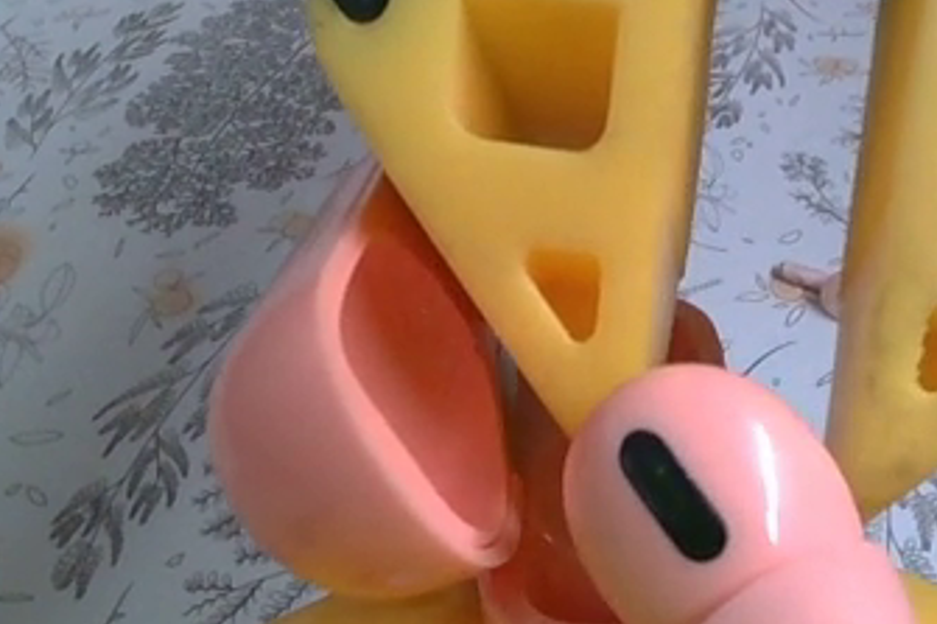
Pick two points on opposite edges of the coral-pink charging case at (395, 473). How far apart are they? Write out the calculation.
True span ≈ 2.1 cm
Edges: (274, 287), (463, 578)
Span in the image = √((463 − 274)² + (578 − 287)²) = 347 px
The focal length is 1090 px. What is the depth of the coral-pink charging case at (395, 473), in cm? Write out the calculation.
Distance = focal length × true span / span in the image = 1090 × 2.1 / 347 = 6.6 cm
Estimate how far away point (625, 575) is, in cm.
5.9
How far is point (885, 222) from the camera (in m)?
0.070
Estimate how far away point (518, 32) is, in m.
0.075
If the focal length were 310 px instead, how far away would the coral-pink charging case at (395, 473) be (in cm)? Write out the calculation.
Distance = focal length × true span / span in the image = 310 × 2.1 / 347 = 1.9 cm
